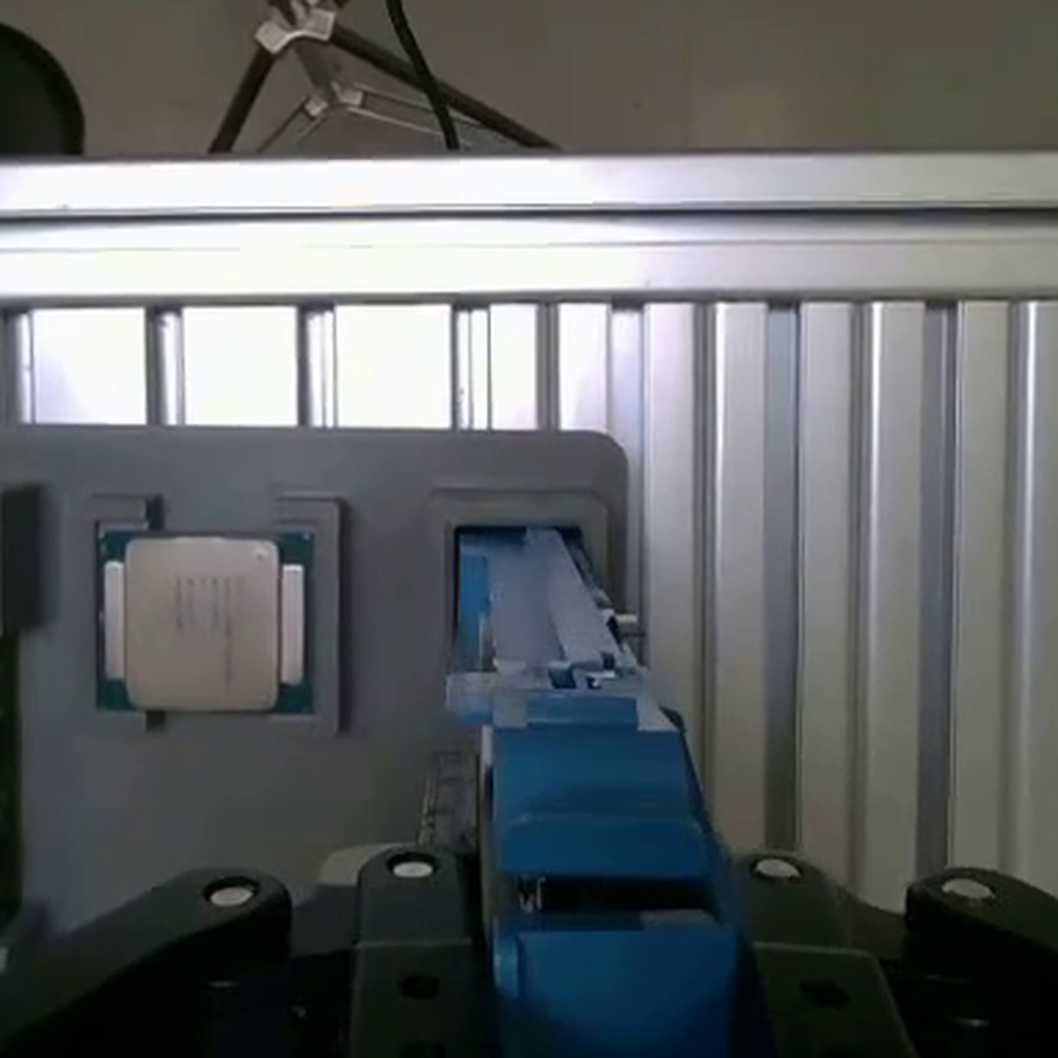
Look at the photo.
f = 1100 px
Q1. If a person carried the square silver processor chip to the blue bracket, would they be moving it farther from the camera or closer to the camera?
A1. Closer.

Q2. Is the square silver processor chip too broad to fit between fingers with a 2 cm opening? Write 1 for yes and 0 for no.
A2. 1

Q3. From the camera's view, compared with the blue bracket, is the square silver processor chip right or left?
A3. Left.

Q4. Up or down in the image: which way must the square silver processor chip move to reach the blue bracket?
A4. Down.

